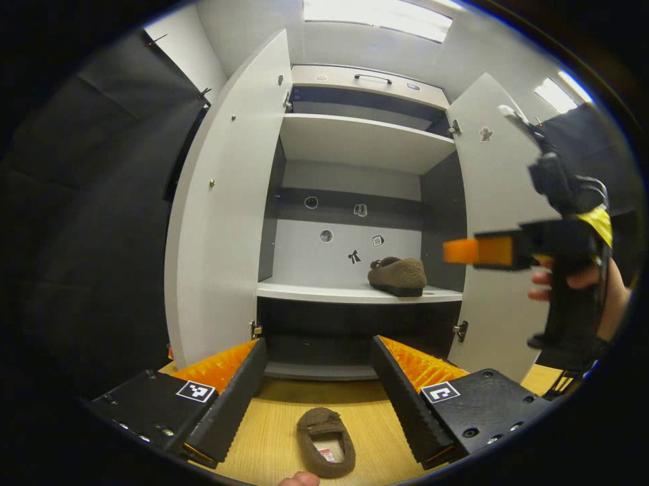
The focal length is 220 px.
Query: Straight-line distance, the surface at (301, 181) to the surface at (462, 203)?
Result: 498 mm.
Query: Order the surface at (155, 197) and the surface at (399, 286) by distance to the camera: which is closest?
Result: The surface at (399, 286).
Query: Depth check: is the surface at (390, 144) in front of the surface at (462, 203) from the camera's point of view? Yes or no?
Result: No.
